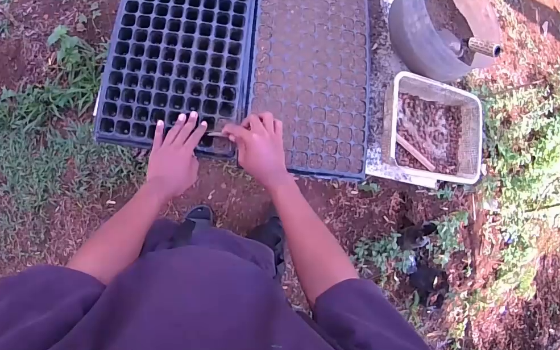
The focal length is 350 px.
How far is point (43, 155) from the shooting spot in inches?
48.30

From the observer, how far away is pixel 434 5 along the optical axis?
2.414ft

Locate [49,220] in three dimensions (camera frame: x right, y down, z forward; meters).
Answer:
(-0.981, 0.217, 1.261)

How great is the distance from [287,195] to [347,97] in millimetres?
300

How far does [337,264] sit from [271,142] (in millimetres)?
247

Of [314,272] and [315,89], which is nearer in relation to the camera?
[314,272]

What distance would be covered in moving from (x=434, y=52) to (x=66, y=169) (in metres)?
1.380

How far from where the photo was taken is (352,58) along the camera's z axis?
2.408ft

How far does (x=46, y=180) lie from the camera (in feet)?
4.054

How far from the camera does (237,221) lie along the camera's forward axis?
1406 mm

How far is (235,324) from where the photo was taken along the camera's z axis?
29.4 cm

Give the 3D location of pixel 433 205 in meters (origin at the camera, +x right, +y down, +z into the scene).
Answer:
(0.738, 0.155, 1.549)

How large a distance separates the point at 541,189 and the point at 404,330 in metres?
1.873

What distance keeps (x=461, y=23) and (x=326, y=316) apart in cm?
80.3

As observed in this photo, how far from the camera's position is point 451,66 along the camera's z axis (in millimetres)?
688

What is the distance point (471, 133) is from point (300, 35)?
0.513m

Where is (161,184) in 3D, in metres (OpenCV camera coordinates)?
(-0.184, 0.017, 0.523)

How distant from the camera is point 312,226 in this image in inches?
19.20

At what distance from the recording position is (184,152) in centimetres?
58.1
